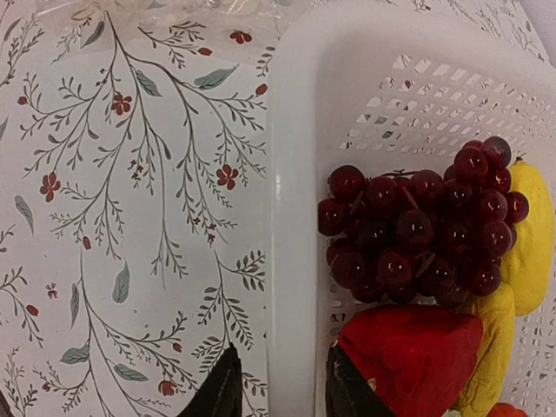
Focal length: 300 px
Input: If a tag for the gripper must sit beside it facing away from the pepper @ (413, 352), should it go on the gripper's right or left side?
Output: left
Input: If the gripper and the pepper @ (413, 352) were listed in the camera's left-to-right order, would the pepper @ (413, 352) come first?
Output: no
